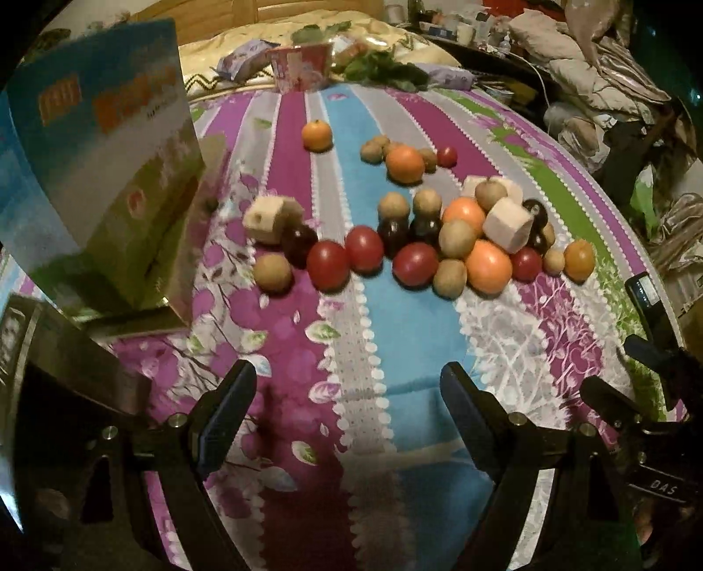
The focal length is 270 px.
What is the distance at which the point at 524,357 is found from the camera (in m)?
0.149

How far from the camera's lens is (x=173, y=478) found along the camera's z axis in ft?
0.147

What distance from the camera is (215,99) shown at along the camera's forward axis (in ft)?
1.353

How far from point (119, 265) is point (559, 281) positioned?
31.8 cm

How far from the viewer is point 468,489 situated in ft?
0.350

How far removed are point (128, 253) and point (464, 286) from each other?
220 mm

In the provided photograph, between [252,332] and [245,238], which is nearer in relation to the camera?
[252,332]

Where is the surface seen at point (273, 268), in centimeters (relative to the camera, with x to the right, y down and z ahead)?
(-4.7, -1.5, 16.1)

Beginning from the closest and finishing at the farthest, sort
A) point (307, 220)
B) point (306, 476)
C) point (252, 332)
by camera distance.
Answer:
point (306, 476) → point (252, 332) → point (307, 220)

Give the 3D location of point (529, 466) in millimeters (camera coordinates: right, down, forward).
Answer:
(47, 46, 49)

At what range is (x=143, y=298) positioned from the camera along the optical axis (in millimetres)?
127

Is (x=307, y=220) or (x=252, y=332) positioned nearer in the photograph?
(x=252, y=332)

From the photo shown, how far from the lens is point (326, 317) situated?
0.167 metres

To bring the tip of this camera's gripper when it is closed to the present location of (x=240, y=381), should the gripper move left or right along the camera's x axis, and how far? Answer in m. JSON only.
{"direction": "left", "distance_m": 0.043}

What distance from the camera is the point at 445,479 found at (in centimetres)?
11.2

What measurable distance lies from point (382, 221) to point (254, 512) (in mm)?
200

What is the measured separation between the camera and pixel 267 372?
0.473ft

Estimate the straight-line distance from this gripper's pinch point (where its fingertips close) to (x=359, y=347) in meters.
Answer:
0.027

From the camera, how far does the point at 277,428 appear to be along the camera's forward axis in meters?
0.128

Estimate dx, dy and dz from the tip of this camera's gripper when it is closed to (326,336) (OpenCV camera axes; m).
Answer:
(-0.014, -0.009, 0.029)

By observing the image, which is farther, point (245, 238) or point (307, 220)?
point (307, 220)

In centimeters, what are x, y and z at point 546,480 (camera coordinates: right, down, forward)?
(11.9, 11.4, 10.1)

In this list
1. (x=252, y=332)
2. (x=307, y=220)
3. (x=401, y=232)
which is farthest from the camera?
(x=307, y=220)

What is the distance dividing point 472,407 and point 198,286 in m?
0.165

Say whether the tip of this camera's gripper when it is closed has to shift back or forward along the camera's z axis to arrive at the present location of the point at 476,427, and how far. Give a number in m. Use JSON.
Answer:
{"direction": "back", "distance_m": 0.054}

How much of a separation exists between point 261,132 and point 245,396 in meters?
0.330

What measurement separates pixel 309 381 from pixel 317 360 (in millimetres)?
13
